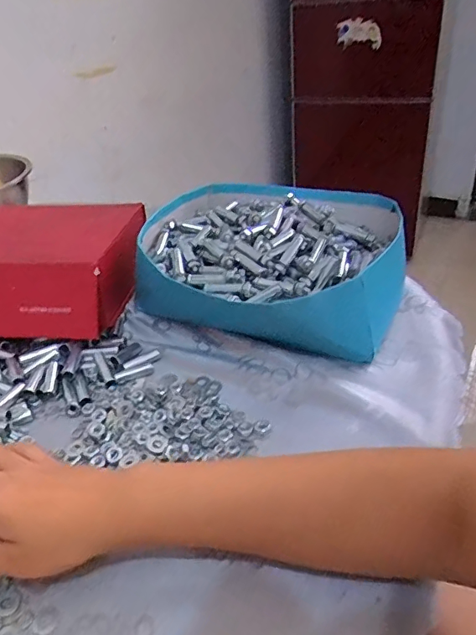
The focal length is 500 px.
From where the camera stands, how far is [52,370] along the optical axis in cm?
49.2

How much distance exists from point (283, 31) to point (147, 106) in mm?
689

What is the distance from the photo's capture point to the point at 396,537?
0.975 feet

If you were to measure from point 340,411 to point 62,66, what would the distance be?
1.200 meters

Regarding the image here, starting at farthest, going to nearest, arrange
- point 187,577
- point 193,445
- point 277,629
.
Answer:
point 193,445 → point 187,577 → point 277,629

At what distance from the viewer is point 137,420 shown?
442 mm

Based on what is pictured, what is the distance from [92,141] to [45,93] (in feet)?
0.524

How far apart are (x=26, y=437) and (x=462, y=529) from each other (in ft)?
1.136

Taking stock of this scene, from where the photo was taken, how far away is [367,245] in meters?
0.589

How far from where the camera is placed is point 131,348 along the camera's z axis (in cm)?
52.9

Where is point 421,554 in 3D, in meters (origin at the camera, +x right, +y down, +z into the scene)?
(0.107, 0.139, 0.294)

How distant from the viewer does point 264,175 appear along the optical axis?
209.9 cm

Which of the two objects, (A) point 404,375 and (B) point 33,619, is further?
(A) point 404,375

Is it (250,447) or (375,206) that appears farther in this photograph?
(375,206)

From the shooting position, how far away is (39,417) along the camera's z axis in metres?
0.460

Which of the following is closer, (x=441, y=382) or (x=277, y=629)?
(x=277, y=629)

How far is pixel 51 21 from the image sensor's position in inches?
46.83

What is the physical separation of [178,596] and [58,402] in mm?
224

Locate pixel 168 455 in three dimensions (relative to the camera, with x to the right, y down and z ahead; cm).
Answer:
(-5.7, 11.2, 40.8)

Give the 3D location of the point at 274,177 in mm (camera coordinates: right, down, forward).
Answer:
(153, -591, 2114)

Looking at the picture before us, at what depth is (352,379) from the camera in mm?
472

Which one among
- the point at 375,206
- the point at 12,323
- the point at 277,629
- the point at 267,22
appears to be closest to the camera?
the point at 277,629
